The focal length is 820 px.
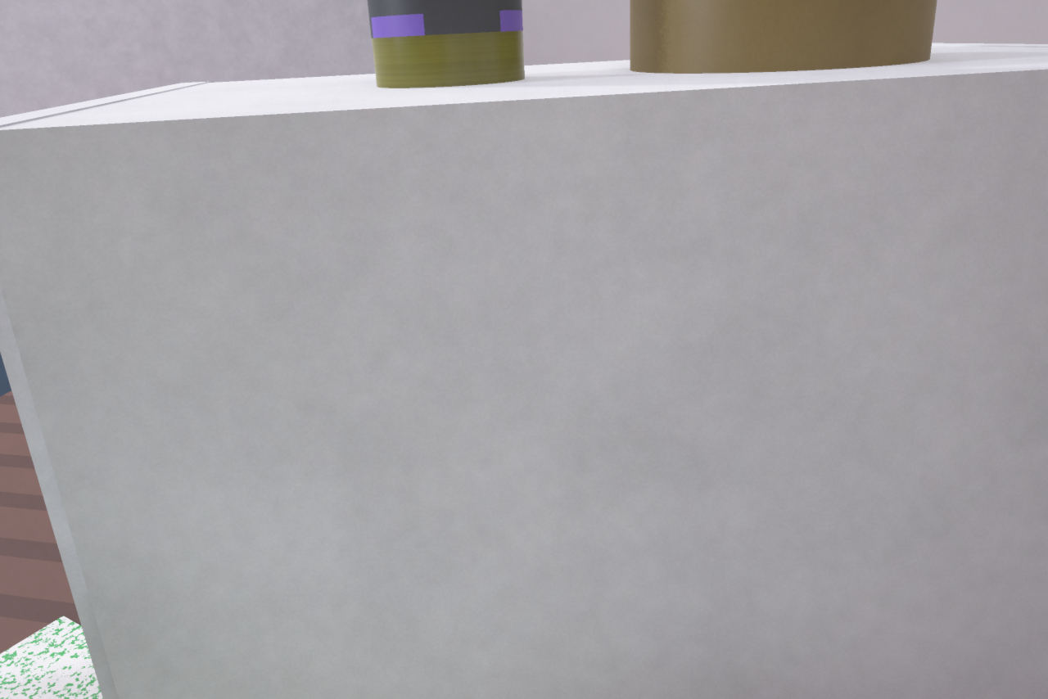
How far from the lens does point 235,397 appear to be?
8.14 inches

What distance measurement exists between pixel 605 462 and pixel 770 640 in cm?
8.6

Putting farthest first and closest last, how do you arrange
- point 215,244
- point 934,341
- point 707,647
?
point 707,647 → point 934,341 → point 215,244

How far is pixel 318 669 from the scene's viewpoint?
0.785 feet

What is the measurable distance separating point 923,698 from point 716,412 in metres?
0.14

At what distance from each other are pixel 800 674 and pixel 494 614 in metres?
0.10

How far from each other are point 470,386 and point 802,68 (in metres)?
0.14

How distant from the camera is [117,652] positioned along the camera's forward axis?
229 mm

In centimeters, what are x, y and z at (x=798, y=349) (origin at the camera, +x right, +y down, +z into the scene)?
(7.4, 0.0, 22.1)

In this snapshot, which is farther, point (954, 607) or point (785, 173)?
point (954, 607)

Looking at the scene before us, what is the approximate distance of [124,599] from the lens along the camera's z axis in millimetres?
223

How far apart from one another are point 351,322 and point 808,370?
12.2 centimetres

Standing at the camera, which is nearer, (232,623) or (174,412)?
(174,412)

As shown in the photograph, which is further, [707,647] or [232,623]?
[707,647]

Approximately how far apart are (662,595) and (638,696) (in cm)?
3.8

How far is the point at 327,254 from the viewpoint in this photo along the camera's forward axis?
7.75 inches

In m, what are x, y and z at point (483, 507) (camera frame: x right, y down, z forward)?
(-0.011, 0.044, 0.227)

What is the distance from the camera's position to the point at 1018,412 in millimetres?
237

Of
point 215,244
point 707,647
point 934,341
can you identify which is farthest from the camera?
point 707,647

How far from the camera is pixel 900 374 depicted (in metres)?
0.23

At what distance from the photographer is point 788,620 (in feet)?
0.83

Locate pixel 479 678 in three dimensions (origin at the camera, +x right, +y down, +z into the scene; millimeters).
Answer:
(-13, 99, 247)

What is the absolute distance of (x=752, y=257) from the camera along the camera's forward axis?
210 mm
